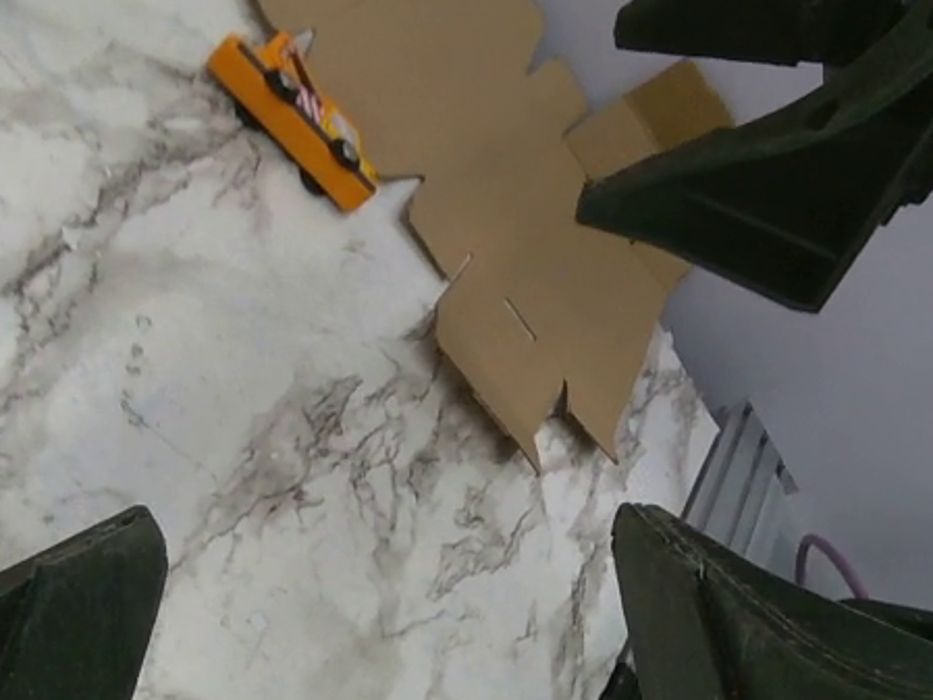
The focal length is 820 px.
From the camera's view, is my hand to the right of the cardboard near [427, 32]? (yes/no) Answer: No
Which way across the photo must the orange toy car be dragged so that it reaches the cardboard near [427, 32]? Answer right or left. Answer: Right
